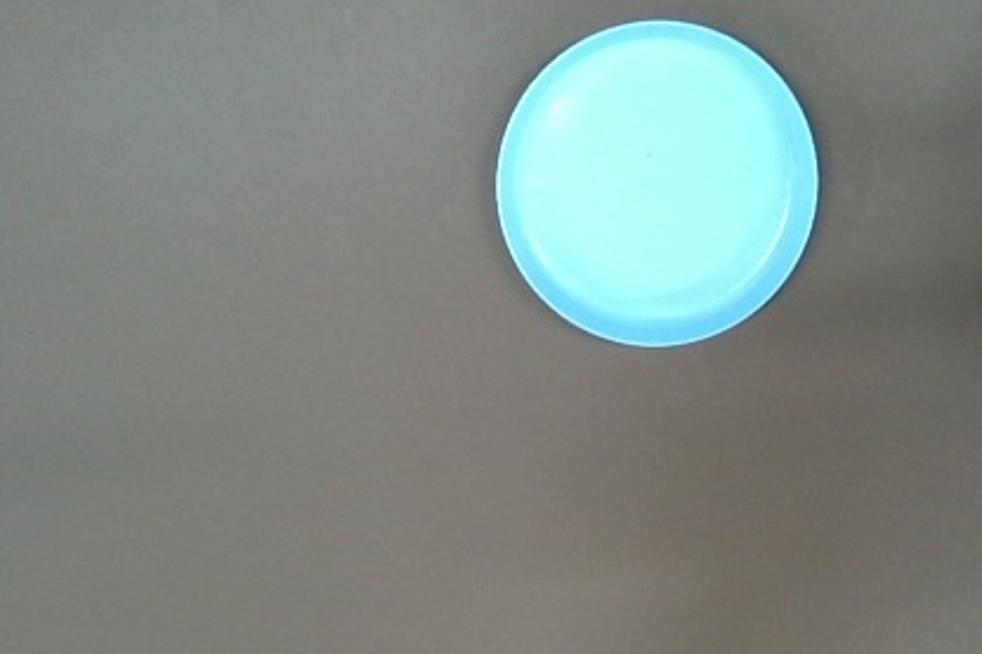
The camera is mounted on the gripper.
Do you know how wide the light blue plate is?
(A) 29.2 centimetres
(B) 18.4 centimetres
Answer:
B
